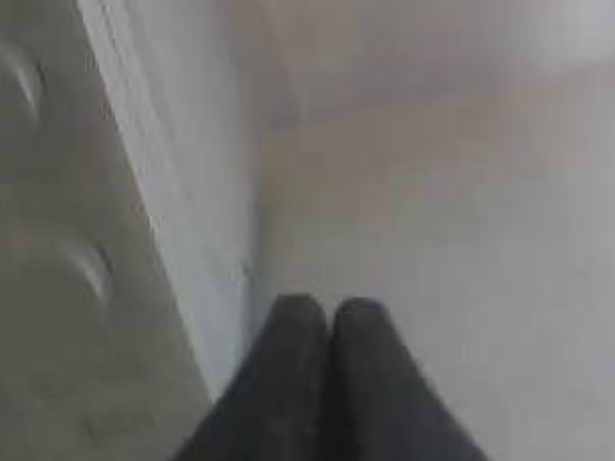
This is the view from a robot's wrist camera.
From the camera, the spot at pixel [397, 100] is more distant than the spot at pixel [183, 415] by 306 millimetres.
The segment joining the spot at pixel [332, 389] and the spot at pixel [183, 415] has a length of 275 millimetres.
The spot at pixel [306, 358] is at a depth of 101 millimetres.
Between the spot at pixel [348, 324] and the spot at pixel [397, 100], the distance is 573 millimetres.
